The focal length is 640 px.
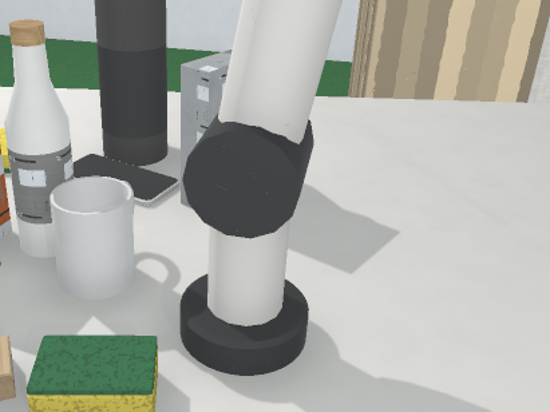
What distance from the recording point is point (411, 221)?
752 mm

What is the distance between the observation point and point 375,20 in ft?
8.490

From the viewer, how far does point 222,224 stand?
0.455 m

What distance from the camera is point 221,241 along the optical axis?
1.588 ft

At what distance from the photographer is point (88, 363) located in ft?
1.511

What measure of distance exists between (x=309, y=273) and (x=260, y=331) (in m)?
0.146

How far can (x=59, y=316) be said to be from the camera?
557mm

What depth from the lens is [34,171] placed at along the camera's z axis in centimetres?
58.5

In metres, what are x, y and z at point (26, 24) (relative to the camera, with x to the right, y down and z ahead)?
(-0.220, -0.161, 0.542)

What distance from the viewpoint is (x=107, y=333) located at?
543 millimetres

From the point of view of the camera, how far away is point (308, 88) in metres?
0.427

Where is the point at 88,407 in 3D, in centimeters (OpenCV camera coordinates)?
(-13.1, 14.2, 44.7)

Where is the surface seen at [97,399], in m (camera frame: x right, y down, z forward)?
(-0.125, 0.135, 0.444)
